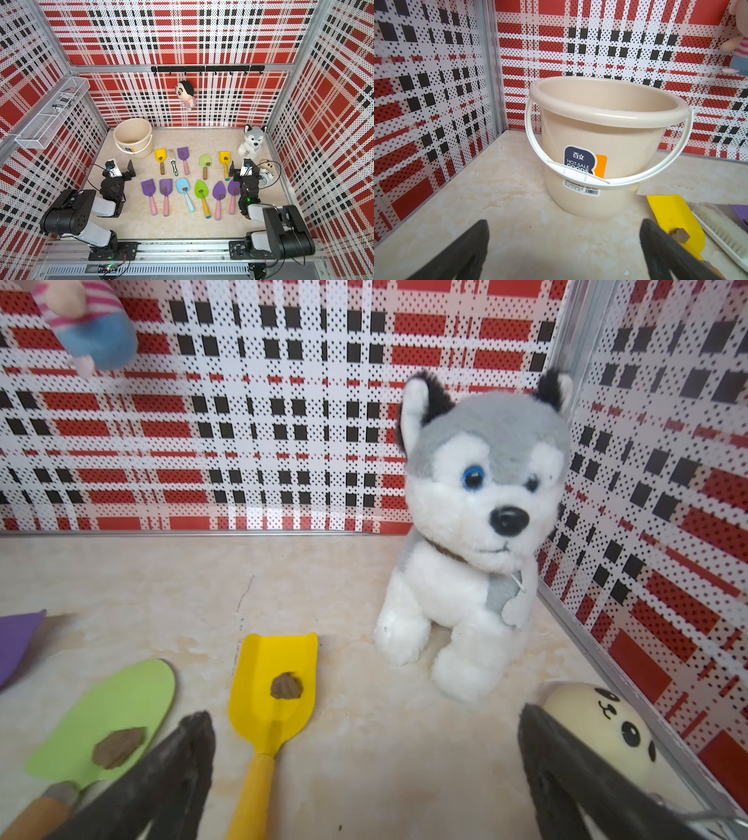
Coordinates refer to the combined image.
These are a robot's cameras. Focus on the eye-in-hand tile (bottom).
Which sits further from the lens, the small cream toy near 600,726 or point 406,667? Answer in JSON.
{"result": "point 406,667"}

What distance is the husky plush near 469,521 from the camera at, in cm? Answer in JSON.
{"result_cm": 20}

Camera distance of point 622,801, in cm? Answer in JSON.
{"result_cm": 7}

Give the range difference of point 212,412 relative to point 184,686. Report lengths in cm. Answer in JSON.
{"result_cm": 18}

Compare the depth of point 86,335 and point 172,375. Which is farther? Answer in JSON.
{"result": "point 172,375"}

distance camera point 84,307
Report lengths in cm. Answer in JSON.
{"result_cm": 28}

